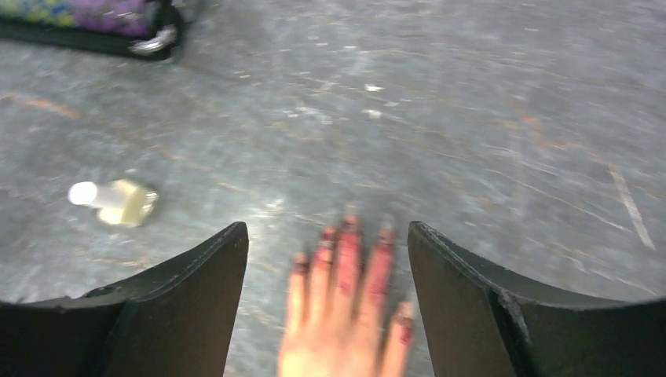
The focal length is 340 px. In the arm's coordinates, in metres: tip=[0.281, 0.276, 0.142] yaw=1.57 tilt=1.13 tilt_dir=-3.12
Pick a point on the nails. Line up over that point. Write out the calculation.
Nails: pixel (348, 224)
Going straight down, the gripper lands at: (337, 248)
Gap right in the picture ≈ 0.009 m
Gap up in the picture ≈ 0.019 m
Picture right, in the arm's axes = (cos(yaw), sin(yaw)) = (cos(1.57), sin(1.57)) = (0.001, 1.000)
Picture up, in the arm's axes = (-sin(yaw), cos(yaw)) = (-1.000, 0.001)
Move = gap right · picture right + gap up · picture up = 0.009 · (0.001, 1.000) + 0.019 · (-1.000, 0.001) = (-0.019, 0.009) m
New position = tip + move = (0.281, 0.276) + (-0.019, 0.009) = (0.262, 0.285) m
Distance to move = √((-0.019)² + 0.009²) = 0.021 m
Lined up before moving (within 0.02 m)? 0.021 ≥ 0.02, so no
